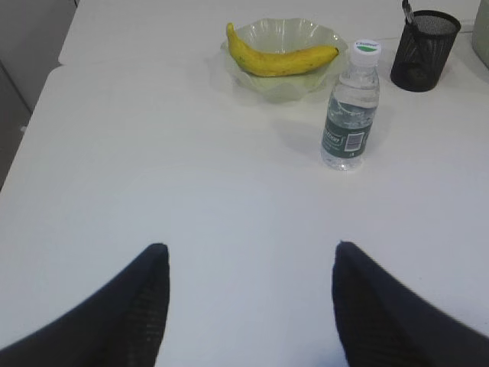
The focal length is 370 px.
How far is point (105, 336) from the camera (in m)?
0.07
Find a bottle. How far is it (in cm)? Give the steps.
Location: (351, 115)
Edges: (334, 168), (371, 41)
Span in pixels = √((371 − 334)² + (168 − 41)²) = 132 px
Real span ≈ 17.8 cm
Depth = focal length × real span ÷ span in pixels = 370 × 17.8 ÷ 132 = 49.9 cm
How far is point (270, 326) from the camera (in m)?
0.39
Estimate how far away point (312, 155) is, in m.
0.55
